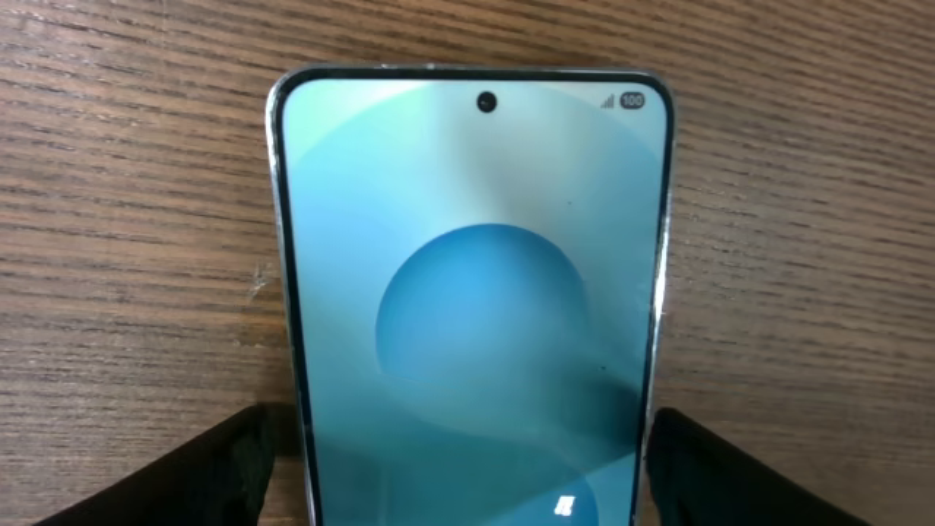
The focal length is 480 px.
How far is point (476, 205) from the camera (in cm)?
7.9
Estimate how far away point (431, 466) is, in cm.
9.0
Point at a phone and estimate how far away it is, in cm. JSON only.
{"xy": [472, 177], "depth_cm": 7.7}
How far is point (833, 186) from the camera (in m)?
0.11
